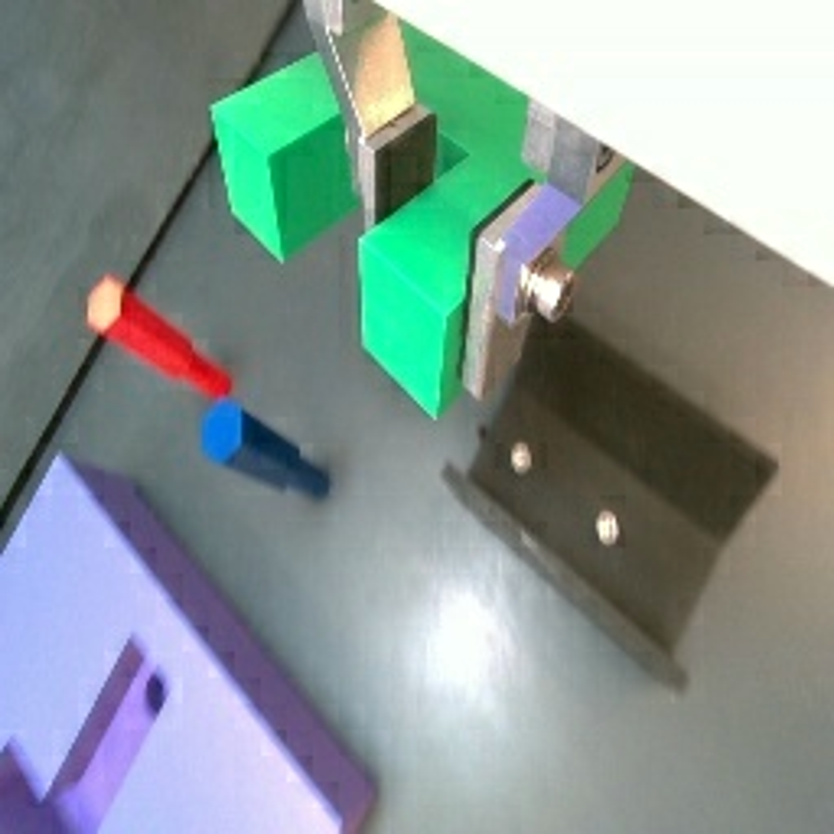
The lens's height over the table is 11.2in.
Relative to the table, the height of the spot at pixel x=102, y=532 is 2.1in.
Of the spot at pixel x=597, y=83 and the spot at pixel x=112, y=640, the spot at pixel x=597, y=83 is higher.
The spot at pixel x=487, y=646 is 0.0in above the table.
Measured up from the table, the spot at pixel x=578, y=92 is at 8.7in.
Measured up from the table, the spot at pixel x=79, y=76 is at 2.7in.
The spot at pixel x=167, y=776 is 2.1in above the table.
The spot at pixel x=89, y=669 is 2.1in above the table.
